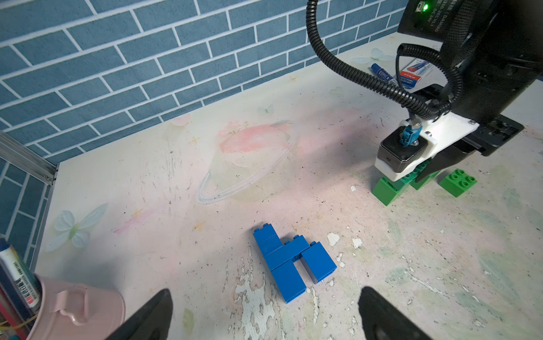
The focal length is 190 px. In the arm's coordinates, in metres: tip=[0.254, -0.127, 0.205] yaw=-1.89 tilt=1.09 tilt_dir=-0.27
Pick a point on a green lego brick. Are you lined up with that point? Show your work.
Green lego brick: at (457, 183)
Where the gripper would land if lowered straight down: (279, 314)
Error right in the picture ~ 0.293 m
Error up in the picture ~ 0.160 m
Picture right, in the arm's axes = (cos(yaw), sin(yaw)) = (cos(-1.89), sin(-1.89)) = (-0.314, -0.949)
Picture up, in the arm's axes = (-sin(yaw), cos(yaw)) = (0.949, -0.314)
Move = error right * picture right + error up * picture up = 0.293 * (-0.314, -0.949) + 0.160 * (0.949, -0.314) = (0.060, -0.328) m
New position = tip + move = (0.254, -0.127) + (0.060, -0.328) = (0.314, -0.455) m
Length of the move = sqrt(0.060**2 + (-0.328)**2) = 0.333 m
Lined up (within 0.02 m)? 0.333 >= 0.02, so no
